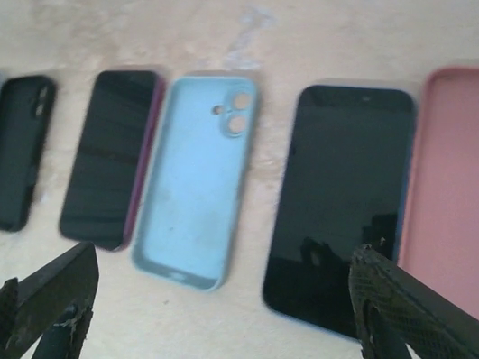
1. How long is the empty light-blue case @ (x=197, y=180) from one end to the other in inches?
6.0
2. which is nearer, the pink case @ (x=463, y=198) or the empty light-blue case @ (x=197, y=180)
pink case
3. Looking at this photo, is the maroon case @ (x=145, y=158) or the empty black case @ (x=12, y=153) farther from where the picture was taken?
empty black case
